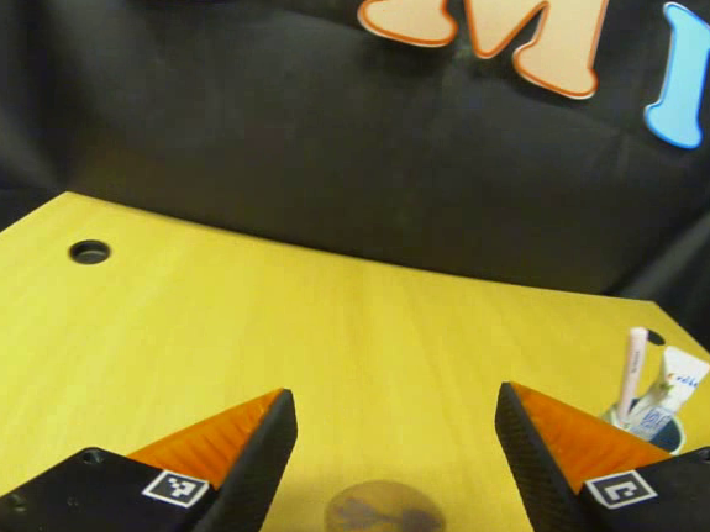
Depth reading at the point at (224, 421)?
=> 11.7 cm
Is the point at (152, 461) less than 20 cm away from where the picture was taken? Return a boolean.
=> true
Please report the distance between the lens and the point at (264, 130).
=> 43.2 cm
From the camera, how far is the point at (148, 294)?
=> 37.5 cm
How much farther off is the point at (474, 232) than the point at (238, 443)?
=> 44.2 cm
What is the distance between the camera and the point at (288, 314)?
=> 42.2 cm
